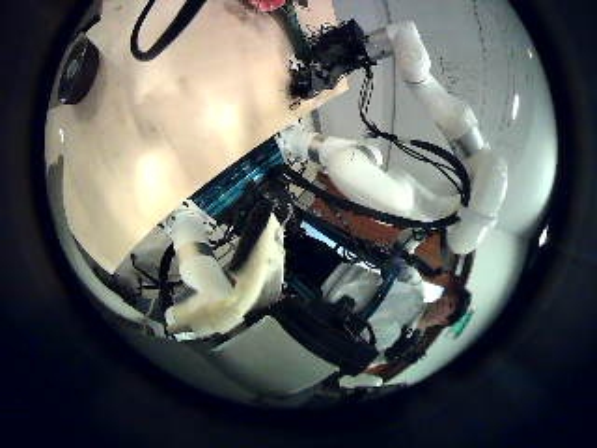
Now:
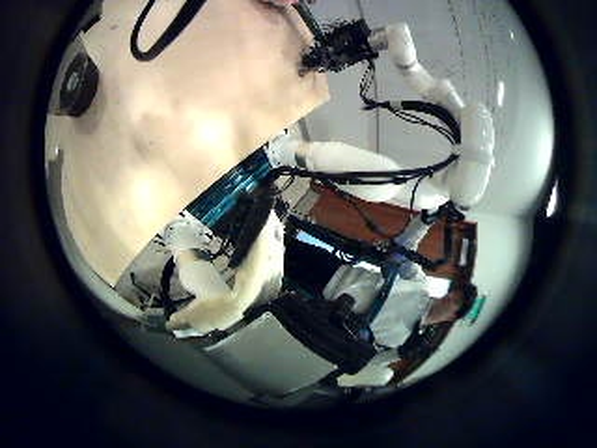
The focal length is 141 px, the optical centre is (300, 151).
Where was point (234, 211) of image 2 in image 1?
[238, 203]
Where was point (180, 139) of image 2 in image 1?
[184, 125]
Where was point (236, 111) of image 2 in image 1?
[247, 97]
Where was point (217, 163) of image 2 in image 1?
[224, 153]
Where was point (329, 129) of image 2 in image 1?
[343, 126]
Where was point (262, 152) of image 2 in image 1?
[272, 142]
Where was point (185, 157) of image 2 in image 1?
[190, 146]
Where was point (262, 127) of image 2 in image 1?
[274, 117]
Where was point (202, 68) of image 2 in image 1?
[212, 49]
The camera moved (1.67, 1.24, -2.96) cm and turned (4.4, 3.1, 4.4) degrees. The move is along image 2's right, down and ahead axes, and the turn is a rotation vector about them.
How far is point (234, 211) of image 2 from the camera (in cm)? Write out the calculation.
In image 1: (238, 203)
Lens distortion: too large to triangulate
Depth by eye ≈ 45.7 cm
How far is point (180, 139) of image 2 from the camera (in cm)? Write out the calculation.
In image 1: (184, 125)
Lens distortion: too large to triangulate
Depth by eye ≈ 26.2 cm
